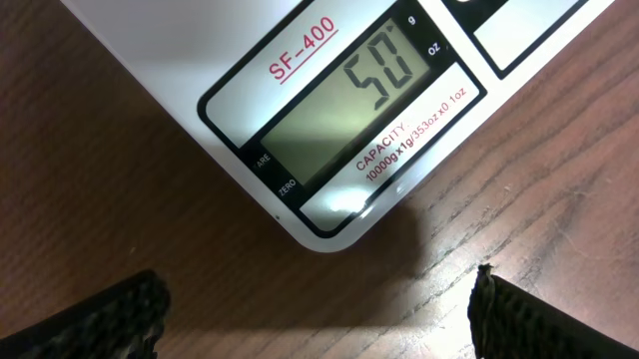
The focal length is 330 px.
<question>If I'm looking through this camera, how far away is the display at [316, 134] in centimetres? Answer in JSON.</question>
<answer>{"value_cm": 9.5}</answer>
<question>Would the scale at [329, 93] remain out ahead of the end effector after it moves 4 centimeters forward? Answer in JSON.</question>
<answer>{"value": false}</answer>
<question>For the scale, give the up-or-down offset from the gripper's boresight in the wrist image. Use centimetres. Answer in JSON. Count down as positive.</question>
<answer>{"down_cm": -5.3}</answer>
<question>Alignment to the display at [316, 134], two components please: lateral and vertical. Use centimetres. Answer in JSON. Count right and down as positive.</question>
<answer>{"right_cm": -0.1, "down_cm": -4.2}</answer>
